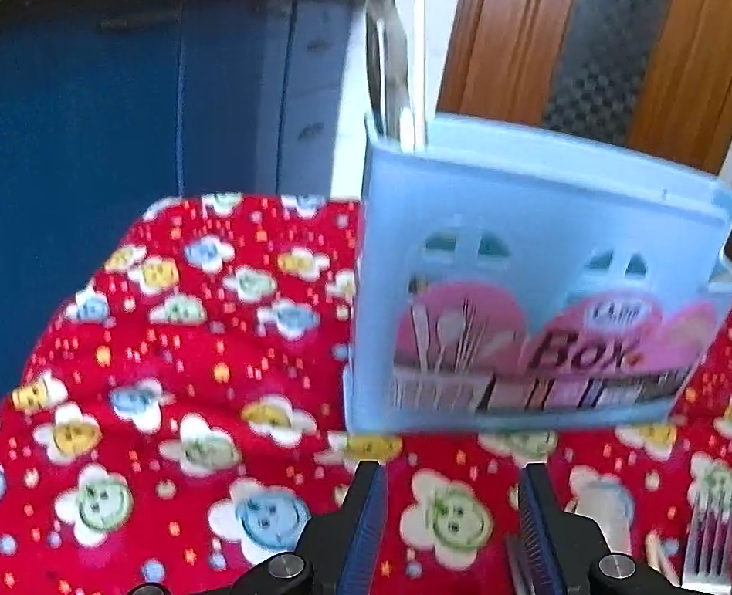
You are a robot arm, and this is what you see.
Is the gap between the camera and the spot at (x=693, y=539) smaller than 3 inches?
nope
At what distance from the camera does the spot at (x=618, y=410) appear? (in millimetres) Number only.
216
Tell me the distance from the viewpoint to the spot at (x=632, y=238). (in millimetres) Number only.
157
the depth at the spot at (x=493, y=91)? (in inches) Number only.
48.5
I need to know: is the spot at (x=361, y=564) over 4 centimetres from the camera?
yep
